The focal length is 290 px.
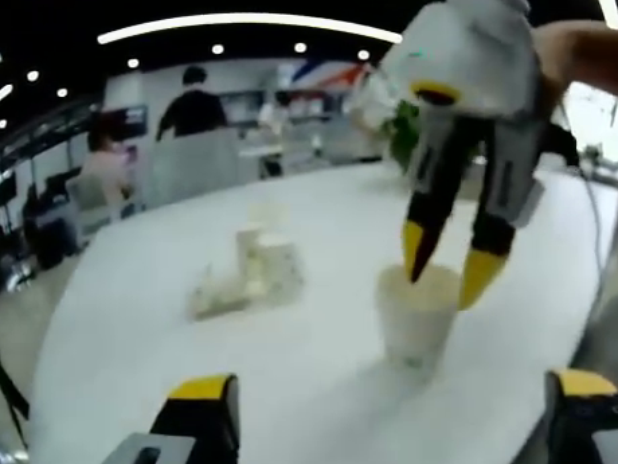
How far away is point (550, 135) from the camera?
11.3 cm

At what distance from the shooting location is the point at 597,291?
0.264m

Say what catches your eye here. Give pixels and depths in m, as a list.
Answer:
- white table (261, 394): 0.232 m
- green plant (402, 139): 0.785 m

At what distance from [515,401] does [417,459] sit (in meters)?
0.105

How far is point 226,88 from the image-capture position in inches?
180.24

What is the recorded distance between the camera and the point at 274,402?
0.730 feet

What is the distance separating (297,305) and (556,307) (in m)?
0.349

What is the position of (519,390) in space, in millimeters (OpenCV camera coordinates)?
(179, 143, 174)

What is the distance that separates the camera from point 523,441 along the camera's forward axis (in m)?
0.128

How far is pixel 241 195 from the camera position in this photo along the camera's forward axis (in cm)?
102.2

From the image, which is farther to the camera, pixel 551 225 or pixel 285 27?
pixel 285 27

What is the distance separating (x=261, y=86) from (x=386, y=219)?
5.103m

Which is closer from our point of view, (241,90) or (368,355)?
(368,355)

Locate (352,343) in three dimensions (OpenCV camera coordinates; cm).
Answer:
(4.3, 11.7, 28.3)

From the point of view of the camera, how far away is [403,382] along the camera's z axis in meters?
0.221

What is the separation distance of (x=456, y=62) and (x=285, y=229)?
0.559 metres

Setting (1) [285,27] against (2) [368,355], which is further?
(1) [285,27]

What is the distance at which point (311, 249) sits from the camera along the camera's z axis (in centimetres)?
51.8
